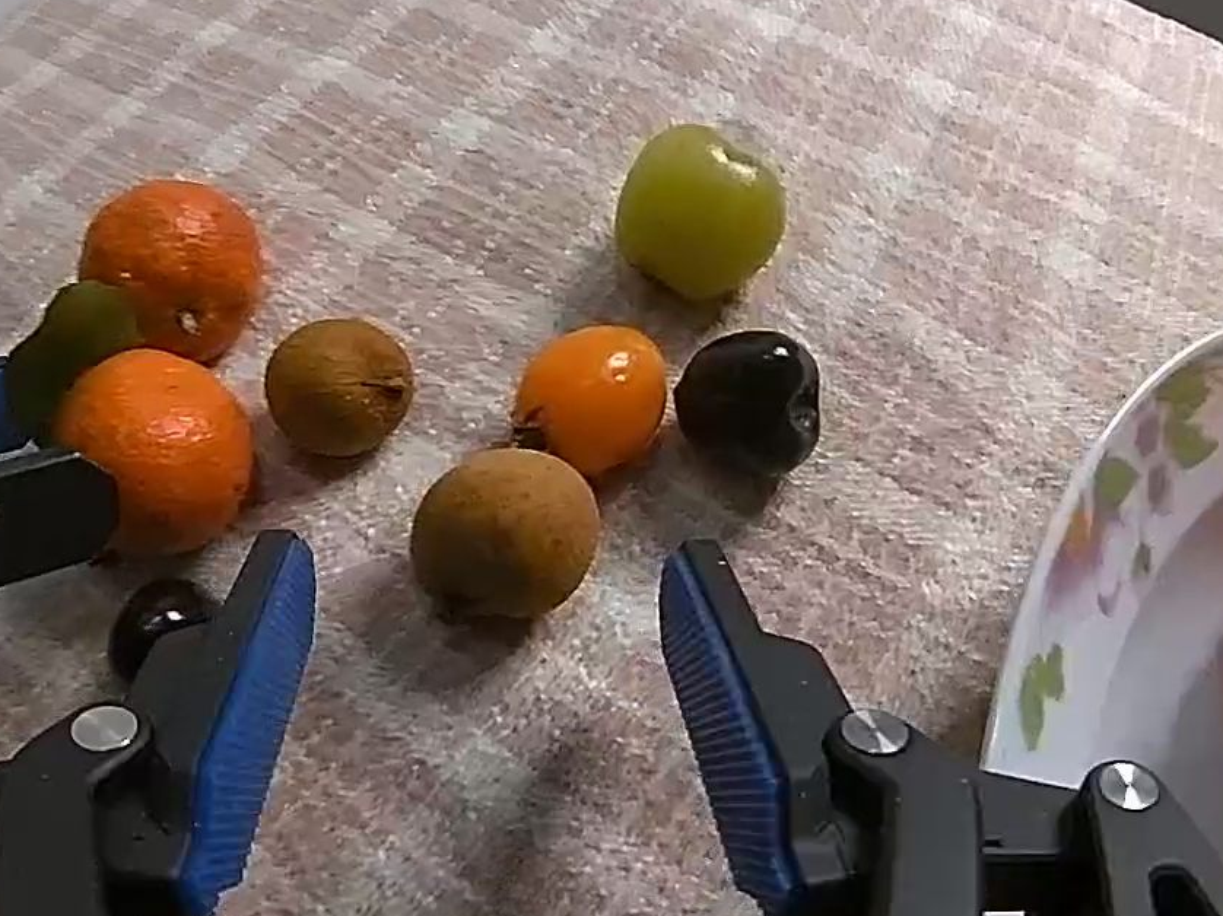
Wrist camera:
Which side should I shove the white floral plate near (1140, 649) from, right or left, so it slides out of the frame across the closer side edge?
Left.
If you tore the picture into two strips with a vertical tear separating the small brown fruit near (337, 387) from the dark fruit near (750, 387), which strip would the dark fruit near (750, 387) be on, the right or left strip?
Right.
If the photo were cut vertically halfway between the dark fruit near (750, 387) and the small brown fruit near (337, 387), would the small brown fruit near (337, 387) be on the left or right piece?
Left.
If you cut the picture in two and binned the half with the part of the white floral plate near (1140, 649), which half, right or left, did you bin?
Right.
